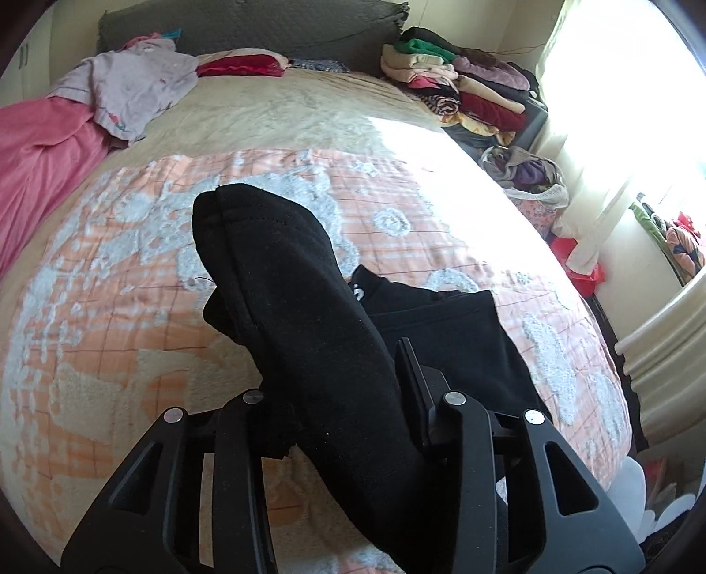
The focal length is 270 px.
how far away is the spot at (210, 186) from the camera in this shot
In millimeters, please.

370 mm.

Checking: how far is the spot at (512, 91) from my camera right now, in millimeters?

1188 mm.

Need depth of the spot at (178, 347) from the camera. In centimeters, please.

21.8 cm.

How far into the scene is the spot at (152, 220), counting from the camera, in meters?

0.305 m.

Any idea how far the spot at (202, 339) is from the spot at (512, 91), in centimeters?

196.3 cm.

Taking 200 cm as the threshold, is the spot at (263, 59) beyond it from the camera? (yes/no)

No.

